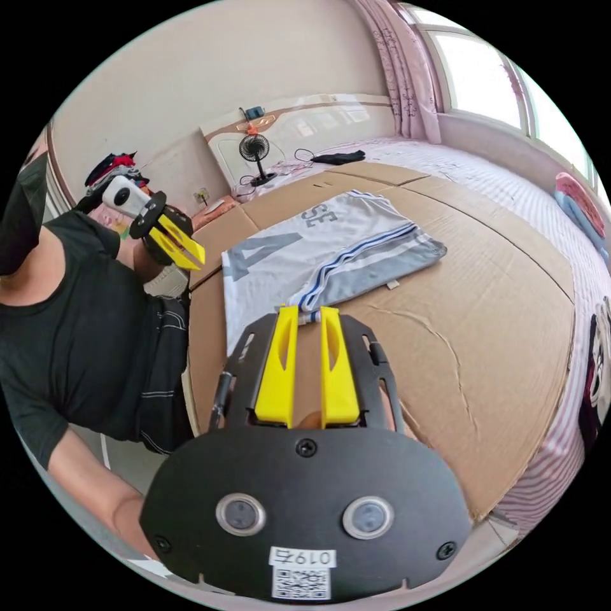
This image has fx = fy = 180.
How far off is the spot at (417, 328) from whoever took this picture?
Roughly 26.7 centimeters
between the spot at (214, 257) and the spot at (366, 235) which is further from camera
The spot at (214, 257)
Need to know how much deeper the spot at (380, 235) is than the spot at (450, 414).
Roughly 21.1 centimeters
